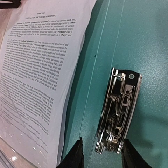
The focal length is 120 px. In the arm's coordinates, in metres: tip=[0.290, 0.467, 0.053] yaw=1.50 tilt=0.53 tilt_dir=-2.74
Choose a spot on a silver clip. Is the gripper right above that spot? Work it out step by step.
Silver clip: at (119, 112)
Going straight down, the gripper lands at: (109, 132)
Error right in the picture ≈ 0.011 m
Error up in the picture ≈ 0.024 m
Picture right, in the arm's axes = (cos(yaw), sin(yaw)) = (cos(1.50), sin(1.50)) = (0.071, 0.997)
Picture up, in the arm's axes = (-sin(yaw), cos(yaw)) = (-0.997, 0.071)
Move = error right × picture right + error up × picture up = 0.011 × (0.071, 0.997) + 0.024 × (-0.997, 0.071) = (-0.023, 0.013) m
Goal = tip + move = (0.290, 0.467) + (-0.023, 0.013) = (0.267, 0.480) m
Length of the move = √((-0.023)² + 0.013²) = 0.026 m
Lined up (within 0.02 m)? 0.026 ≥ 0.02, so no
